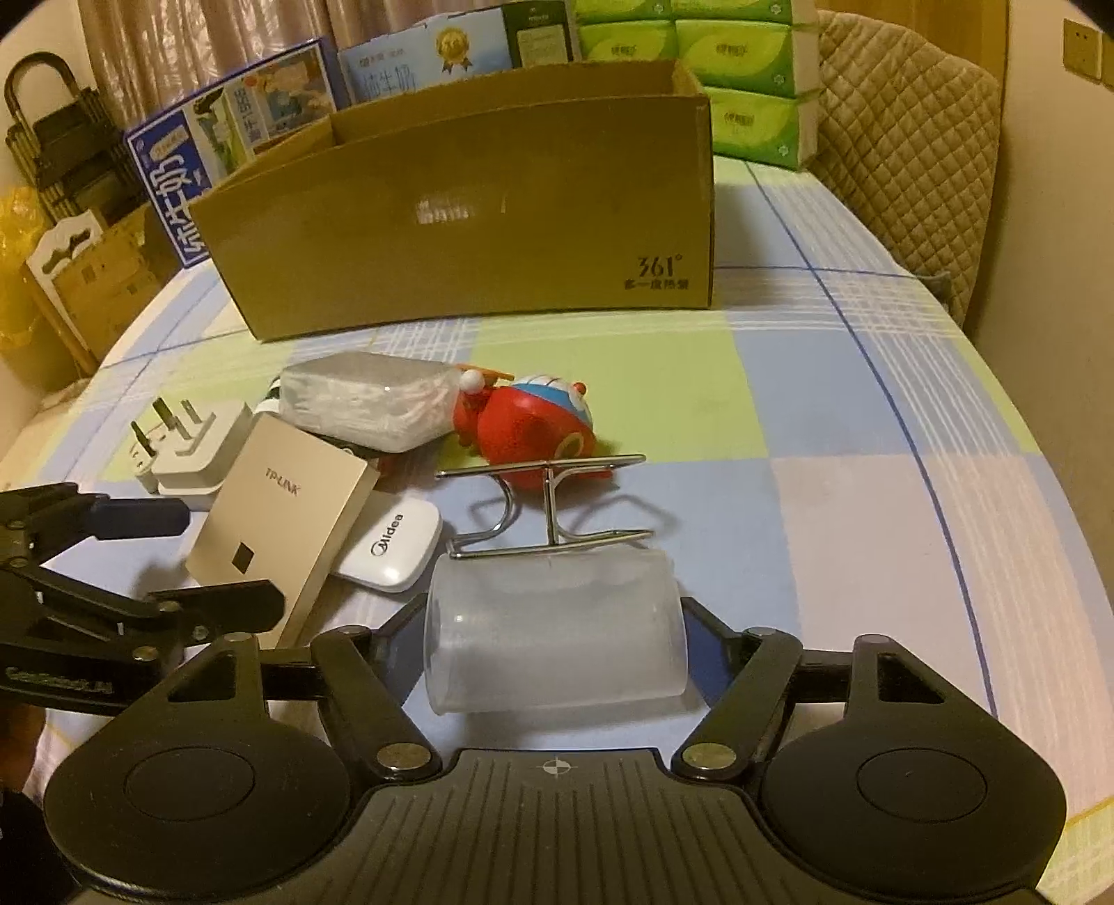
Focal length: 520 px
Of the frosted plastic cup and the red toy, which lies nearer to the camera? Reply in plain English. Out of the frosted plastic cup and the red toy, closest to the camera is the frosted plastic cup.
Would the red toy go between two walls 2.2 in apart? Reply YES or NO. YES
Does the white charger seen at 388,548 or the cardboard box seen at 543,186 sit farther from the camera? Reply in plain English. Between the cardboard box seen at 543,186 and the white charger seen at 388,548, the one that lies farther from the camera is the cardboard box.
